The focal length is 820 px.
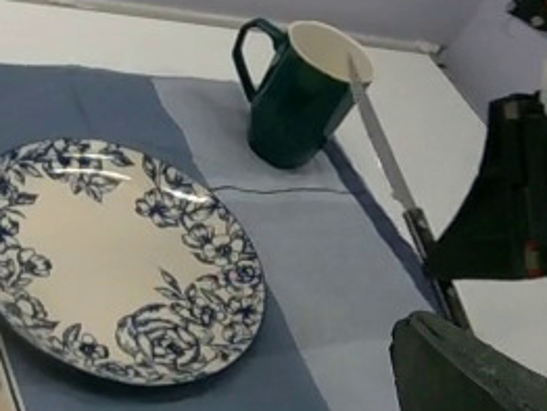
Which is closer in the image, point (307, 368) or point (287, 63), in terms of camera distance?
point (307, 368)

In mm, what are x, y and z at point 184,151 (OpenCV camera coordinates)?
(-75, -45, 681)

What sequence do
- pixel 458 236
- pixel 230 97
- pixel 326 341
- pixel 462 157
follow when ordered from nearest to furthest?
pixel 458 236 < pixel 326 341 < pixel 230 97 < pixel 462 157

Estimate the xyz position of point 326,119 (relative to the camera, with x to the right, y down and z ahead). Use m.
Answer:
(0.044, -0.072, 0.704)

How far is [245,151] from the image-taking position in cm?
72.2

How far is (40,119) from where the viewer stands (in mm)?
623

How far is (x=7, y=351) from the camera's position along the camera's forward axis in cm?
46.7

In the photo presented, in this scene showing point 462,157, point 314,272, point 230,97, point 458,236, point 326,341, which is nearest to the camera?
point 458,236

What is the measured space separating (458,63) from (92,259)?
2.337 ft

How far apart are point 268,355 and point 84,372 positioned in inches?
5.42

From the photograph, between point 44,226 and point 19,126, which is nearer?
point 44,226

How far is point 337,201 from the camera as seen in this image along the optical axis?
735mm

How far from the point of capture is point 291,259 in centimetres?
64.8

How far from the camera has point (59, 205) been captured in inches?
22.31

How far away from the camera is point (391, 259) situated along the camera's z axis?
2.332 ft

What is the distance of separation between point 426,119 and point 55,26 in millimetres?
429

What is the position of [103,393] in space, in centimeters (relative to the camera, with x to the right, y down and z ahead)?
(-10.2, 11.2, 47.8)

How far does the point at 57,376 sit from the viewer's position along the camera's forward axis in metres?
0.471

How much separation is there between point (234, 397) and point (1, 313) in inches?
6.26

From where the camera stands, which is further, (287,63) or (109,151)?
(287,63)

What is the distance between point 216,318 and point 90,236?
0.104 metres

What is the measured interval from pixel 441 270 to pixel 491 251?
0.124 ft

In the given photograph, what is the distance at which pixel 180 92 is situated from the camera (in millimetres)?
741
